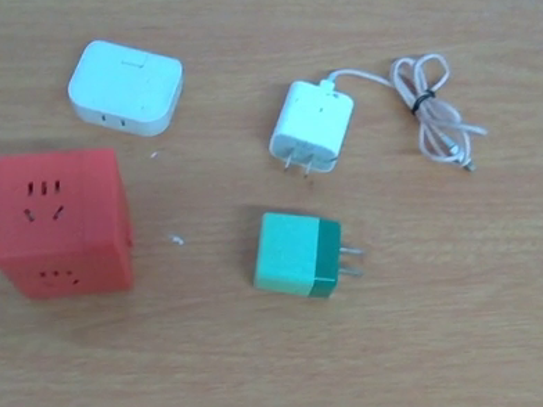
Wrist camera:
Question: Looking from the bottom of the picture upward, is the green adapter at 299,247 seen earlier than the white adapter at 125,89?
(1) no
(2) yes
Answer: 2

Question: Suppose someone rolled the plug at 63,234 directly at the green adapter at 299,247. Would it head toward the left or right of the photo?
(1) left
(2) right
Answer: 2

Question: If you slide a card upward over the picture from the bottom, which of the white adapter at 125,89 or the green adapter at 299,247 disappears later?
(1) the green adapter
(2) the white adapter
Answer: 2

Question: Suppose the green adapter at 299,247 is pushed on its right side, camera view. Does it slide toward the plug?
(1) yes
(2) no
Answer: 1

